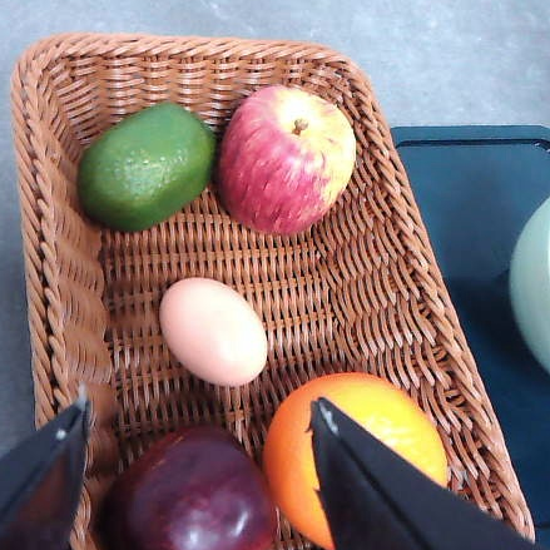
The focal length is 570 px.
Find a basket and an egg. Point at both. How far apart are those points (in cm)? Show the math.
Basket: pixel (59, 268), depth ≈ 25.0 cm
Egg: pixel (214, 332), depth ≈ 26.3 cm
Difference in the image plane ≈ 7.4 cm
Depth difference = 26.3 - 25.0 = 1.3 cm
Total distance = sqrt(difference in the image plane^2 + depth difference^2) = sqrt(7.4^2 + 1.3^2) = 7.5 cm
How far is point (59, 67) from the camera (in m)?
0.295
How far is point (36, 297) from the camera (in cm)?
23.8
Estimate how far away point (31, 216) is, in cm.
25.1
